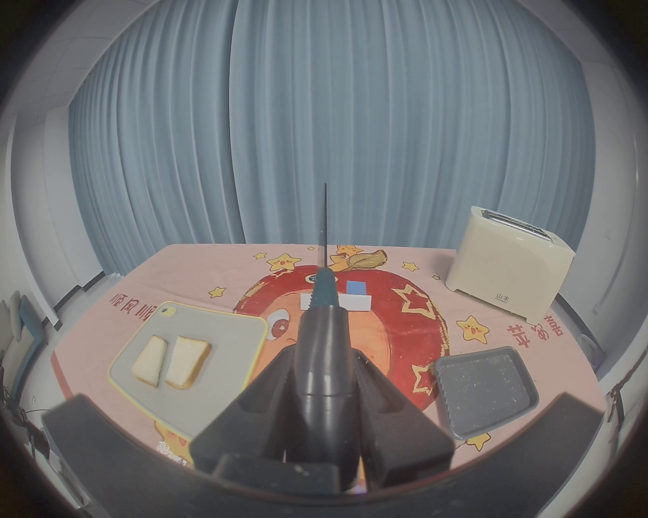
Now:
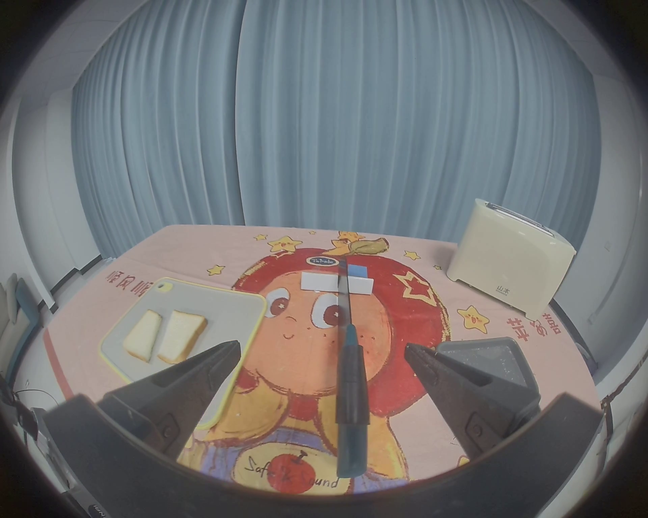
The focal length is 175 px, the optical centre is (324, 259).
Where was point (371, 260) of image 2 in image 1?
[369, 275]
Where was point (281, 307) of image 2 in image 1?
[282, 328]
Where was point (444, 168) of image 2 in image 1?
[439, 172]
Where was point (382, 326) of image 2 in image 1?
[381, 344]
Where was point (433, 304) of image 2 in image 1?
[432, 317]
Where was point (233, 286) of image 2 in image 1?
[234, 309]
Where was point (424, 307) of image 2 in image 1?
[423, 321]
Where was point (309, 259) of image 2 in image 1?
[308, 277]
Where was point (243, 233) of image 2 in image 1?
[243, 252]
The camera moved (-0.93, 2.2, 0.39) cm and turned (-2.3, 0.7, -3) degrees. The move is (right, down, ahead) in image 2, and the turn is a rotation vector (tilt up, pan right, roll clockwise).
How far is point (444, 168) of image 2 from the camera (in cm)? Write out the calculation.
Same point in image 1: (439, 172)
Lens distortion: too large to triangulate
Depth ≈ 77.4 cm
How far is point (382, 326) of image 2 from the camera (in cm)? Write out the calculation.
Same point in image 1: (381, 344)
Lens distortion: too large to triangulate
Depth ≈ 22.9 cm
